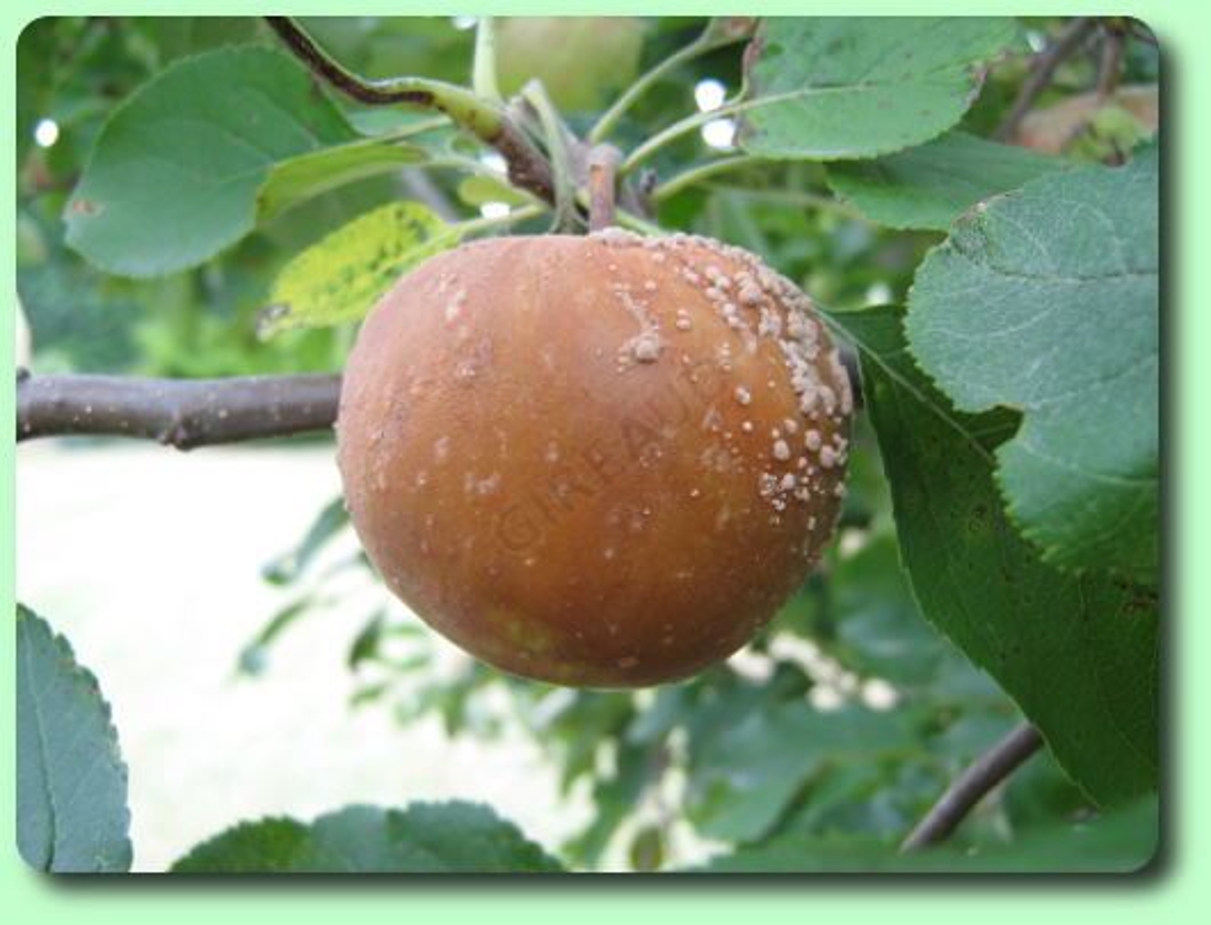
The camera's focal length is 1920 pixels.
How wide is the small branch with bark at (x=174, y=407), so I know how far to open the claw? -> approximately 1.1 cm
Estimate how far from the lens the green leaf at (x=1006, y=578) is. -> approximately 27.9 cm
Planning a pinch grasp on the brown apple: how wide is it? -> approximately 6.9 cm
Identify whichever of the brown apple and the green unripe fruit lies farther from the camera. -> the green unripe fruit
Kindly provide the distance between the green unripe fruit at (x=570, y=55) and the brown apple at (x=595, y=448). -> approximately 12.5 cm
